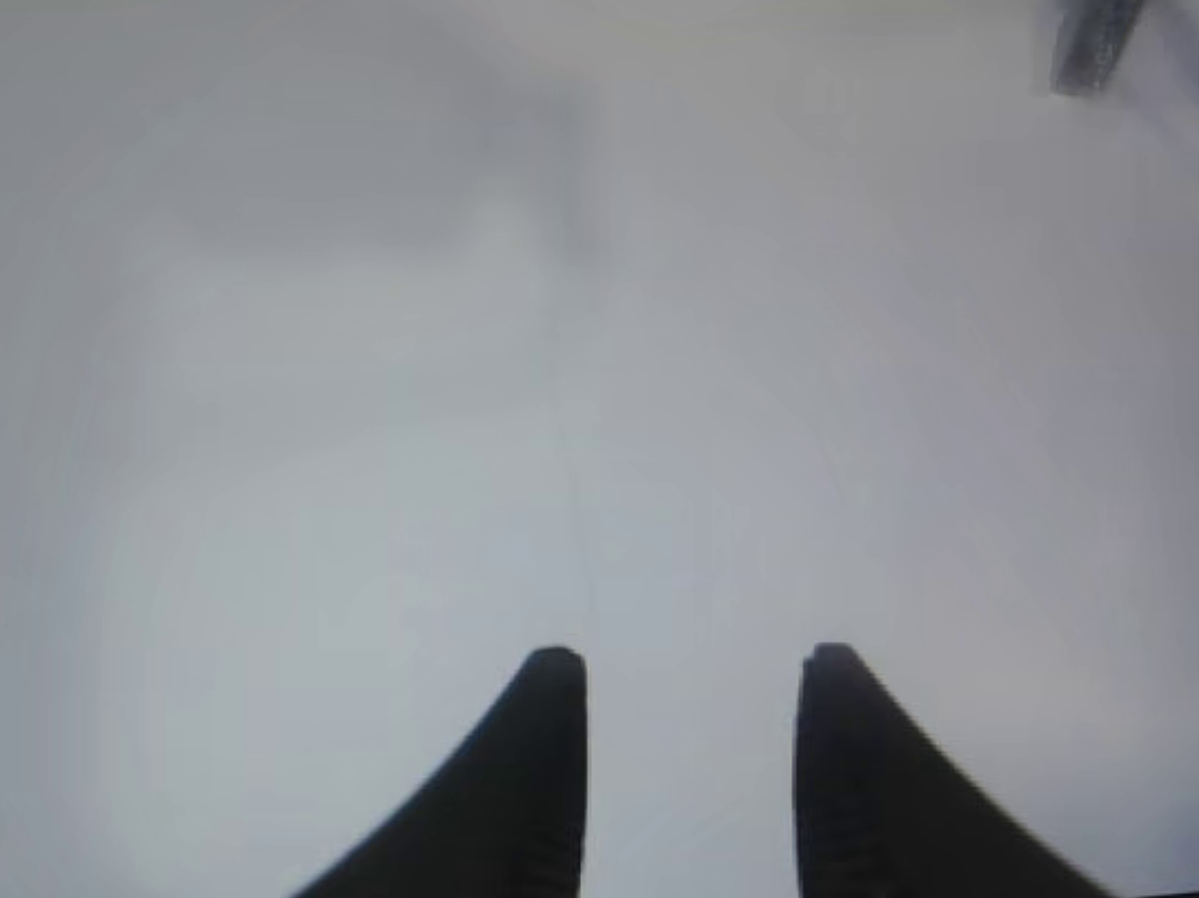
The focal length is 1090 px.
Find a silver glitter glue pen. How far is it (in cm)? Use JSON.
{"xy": [1104, 25], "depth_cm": 31.1}
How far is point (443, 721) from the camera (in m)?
0.354
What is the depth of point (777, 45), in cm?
32.2
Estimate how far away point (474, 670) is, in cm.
35.2
